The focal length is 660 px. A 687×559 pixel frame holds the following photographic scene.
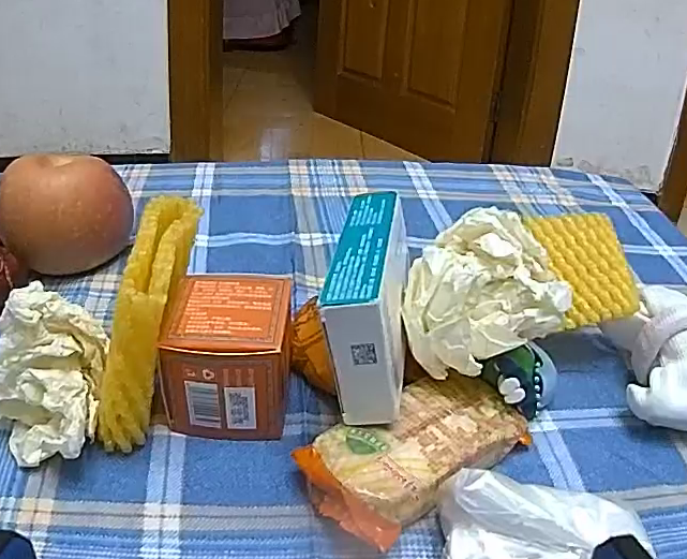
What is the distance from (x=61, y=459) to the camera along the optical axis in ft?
0.753

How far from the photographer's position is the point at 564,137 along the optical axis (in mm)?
1644

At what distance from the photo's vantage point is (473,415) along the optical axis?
9.47 inches

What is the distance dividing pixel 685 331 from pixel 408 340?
0.429 feet

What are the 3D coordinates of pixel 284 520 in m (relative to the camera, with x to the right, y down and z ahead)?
(-0.020, 0.082, 0.215)

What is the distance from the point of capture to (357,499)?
20.3 cm

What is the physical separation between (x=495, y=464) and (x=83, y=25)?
1566mm

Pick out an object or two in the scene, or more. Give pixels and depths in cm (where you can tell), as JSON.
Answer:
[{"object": "white-teal box", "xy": [369, 305], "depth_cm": 20.2}, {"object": "clear plastic bag", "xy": [524, 530]}, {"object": "orange box", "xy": [228, 356], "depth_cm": 22.5}, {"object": "cracker packet", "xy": [417, 449], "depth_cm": 22.0}, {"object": "apple", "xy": [61, 211], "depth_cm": 31.2}]

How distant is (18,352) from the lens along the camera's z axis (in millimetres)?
213

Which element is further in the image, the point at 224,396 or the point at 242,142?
the point at 242,142

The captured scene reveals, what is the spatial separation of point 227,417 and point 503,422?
106mm

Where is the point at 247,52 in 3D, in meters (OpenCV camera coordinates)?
(-0.486, -1.183, 3.252)

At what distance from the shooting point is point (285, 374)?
0.794 ft

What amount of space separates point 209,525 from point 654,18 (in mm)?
1693

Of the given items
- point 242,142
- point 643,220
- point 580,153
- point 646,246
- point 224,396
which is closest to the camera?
point 224,396

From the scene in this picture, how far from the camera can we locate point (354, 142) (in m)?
2.203

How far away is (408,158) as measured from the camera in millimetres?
2102

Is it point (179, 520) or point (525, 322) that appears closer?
point (179, 520)
